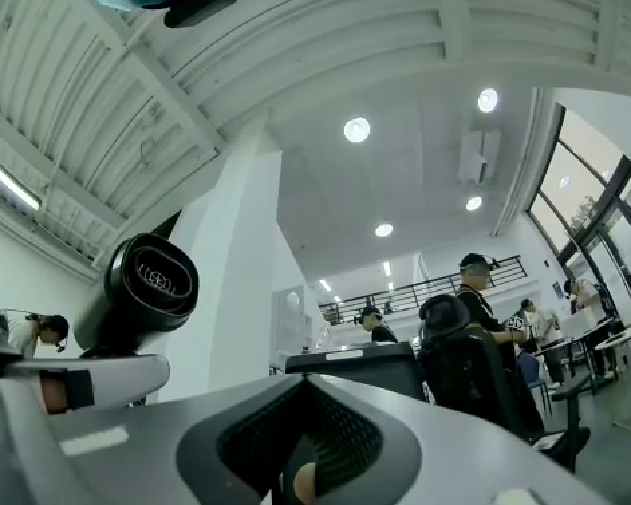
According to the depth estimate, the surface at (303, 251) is 7.22 meters from the camera.
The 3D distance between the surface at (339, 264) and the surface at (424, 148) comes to 4.55 meters.
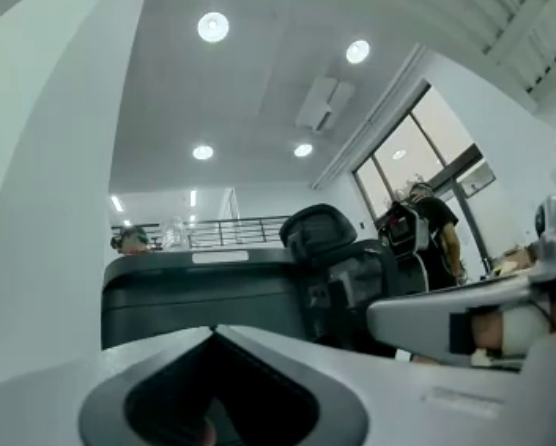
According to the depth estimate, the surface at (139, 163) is 5.68 meters from the camera.
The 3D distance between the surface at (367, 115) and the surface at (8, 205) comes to 7.17 meters.
